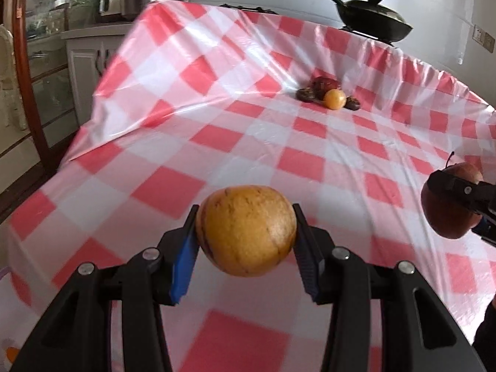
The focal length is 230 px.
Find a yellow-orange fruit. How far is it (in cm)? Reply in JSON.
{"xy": [247, 225], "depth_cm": 8.8}
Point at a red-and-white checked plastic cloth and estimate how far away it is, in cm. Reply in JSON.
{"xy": [197, 110], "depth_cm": 35.1}
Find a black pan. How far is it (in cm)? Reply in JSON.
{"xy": [368, 18], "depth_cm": 55.8}
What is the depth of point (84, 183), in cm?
18.8
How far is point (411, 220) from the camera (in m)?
0.21
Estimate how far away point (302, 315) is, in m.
0.12
